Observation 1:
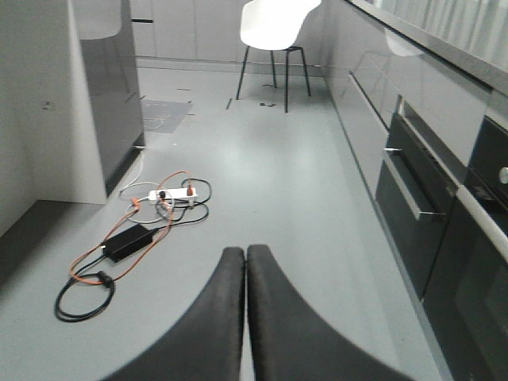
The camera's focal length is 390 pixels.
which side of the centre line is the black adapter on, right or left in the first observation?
left
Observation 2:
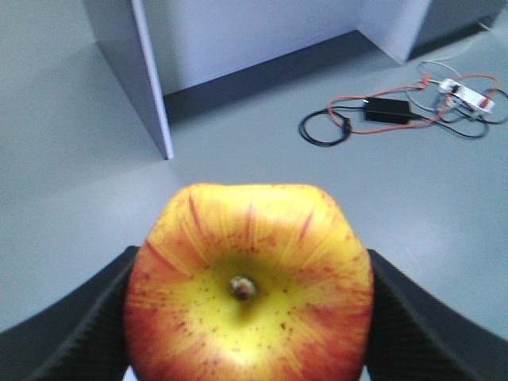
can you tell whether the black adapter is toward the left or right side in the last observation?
right
